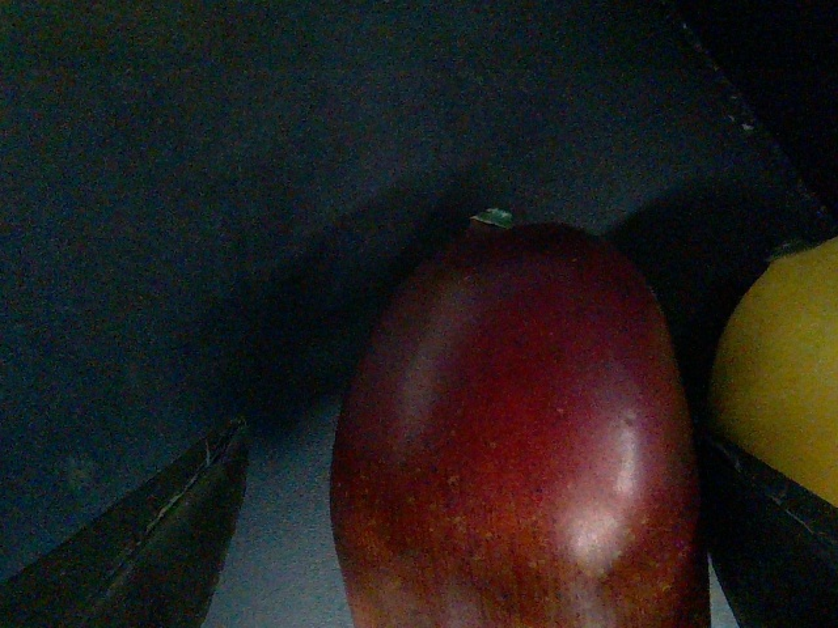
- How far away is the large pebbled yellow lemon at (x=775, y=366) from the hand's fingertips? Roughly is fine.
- Roughly 2 in.
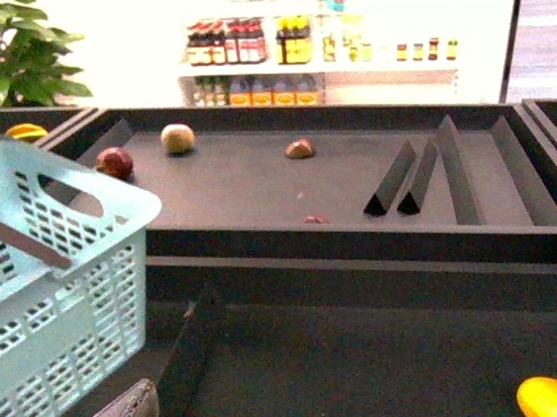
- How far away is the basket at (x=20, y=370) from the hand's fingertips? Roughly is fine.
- Roughly 17 in.
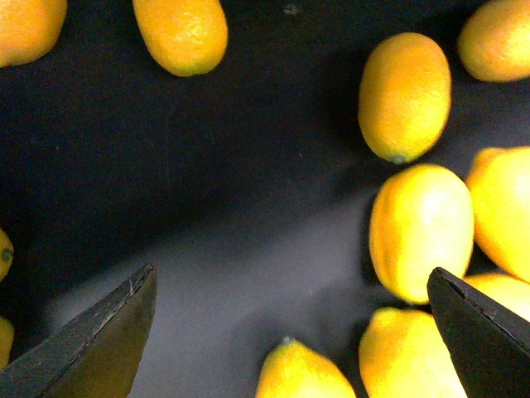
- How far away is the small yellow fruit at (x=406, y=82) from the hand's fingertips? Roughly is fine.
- Roughly 6 in.
